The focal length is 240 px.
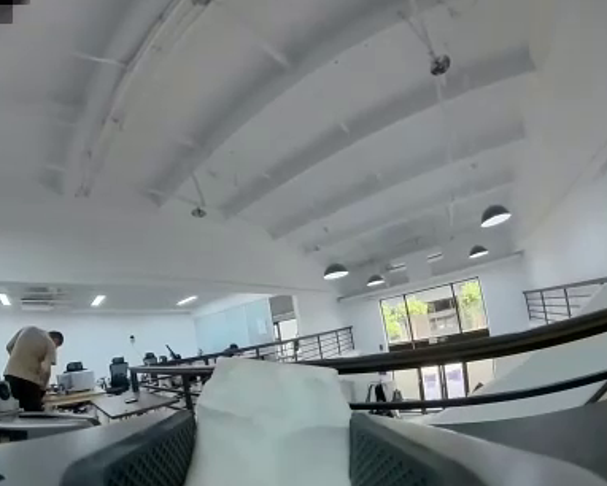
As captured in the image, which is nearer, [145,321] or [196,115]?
[196,115]

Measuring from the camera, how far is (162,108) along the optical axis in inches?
97.55

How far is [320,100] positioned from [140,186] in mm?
2973

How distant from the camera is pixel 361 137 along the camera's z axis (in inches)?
143.38

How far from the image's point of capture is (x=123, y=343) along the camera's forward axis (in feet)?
17.848

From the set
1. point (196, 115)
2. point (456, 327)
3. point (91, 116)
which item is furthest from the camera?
point (456, 327)

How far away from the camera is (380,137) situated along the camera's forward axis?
3.881m

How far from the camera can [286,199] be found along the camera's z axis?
516.8 centimetres

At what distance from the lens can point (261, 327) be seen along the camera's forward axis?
5940mm

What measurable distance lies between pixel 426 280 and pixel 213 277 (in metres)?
6.073

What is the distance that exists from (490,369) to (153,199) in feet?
34.768

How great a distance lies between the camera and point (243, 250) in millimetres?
5296

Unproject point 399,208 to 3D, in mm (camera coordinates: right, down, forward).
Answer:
(2382, -897, 5987)

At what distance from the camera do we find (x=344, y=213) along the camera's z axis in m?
5.907

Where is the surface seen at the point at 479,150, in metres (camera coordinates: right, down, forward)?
(3.200, -1.826, 4.018)

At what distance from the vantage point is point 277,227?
6.089 m

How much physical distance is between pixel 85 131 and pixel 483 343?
3623mm

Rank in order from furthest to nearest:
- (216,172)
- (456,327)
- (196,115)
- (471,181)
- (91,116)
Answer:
(456,327) > (471,181) > (216,172) > (196,115) > (91,116)

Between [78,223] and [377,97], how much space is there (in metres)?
4.540

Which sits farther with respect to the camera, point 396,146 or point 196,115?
point 396,146

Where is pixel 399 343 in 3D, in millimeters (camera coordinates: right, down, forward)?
(3135, 3064, 6968)

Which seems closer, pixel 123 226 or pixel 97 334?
pixel 123 226

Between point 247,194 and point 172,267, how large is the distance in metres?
1.981
